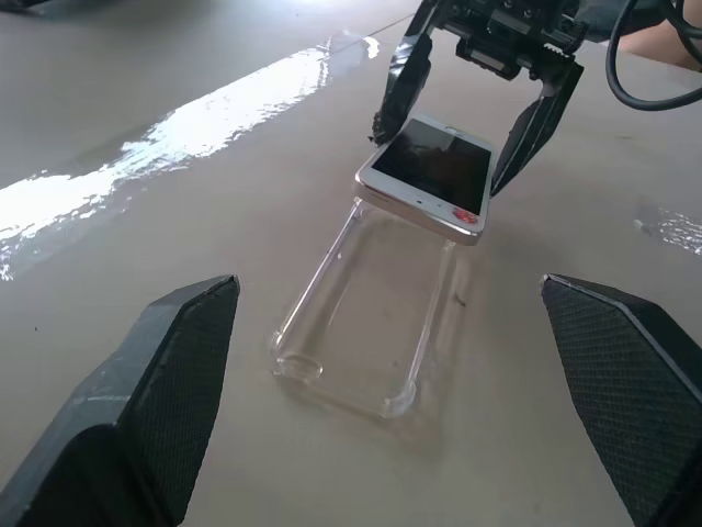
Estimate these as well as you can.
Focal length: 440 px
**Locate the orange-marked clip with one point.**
Not in the image.

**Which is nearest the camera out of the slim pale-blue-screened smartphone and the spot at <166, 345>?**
Not in frame.

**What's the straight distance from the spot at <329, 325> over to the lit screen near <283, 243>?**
Not visible.

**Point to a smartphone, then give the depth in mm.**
<430, 172>, 202 millimetres

